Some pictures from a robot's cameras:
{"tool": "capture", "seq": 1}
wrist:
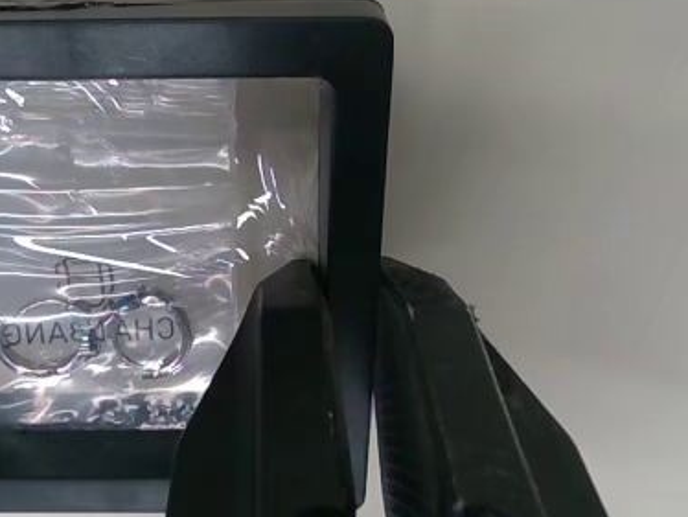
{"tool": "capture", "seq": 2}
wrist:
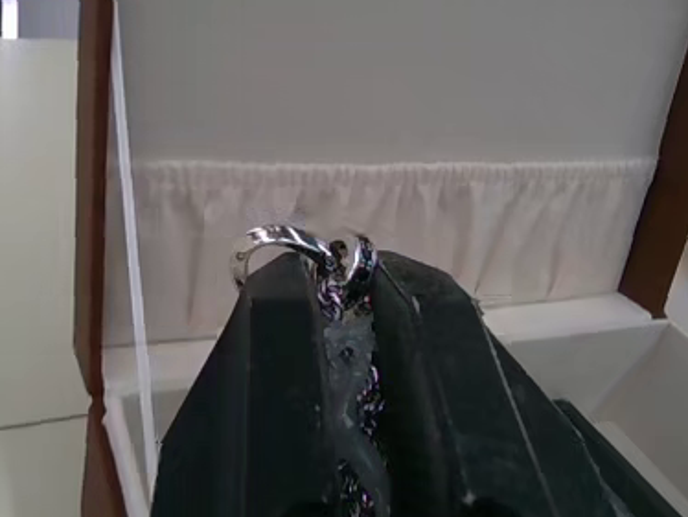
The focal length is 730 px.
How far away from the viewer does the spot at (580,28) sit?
26.2 cm
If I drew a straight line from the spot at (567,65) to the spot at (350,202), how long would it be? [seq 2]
9.6 cm
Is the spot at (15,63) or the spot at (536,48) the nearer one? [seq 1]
The spot at (15,63)
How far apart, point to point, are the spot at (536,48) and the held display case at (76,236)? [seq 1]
6.5 cm
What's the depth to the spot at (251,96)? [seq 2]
21.6 cm
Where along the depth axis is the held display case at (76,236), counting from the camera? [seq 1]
9.5 cm
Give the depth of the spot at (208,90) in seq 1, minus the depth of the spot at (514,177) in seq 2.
-19.0 cm
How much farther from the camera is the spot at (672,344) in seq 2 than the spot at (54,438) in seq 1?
19.8 cm
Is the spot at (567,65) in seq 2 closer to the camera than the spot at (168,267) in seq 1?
No
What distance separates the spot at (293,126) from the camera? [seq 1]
8.9 cm
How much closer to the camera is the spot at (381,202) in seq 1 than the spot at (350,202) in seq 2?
16.4 cm
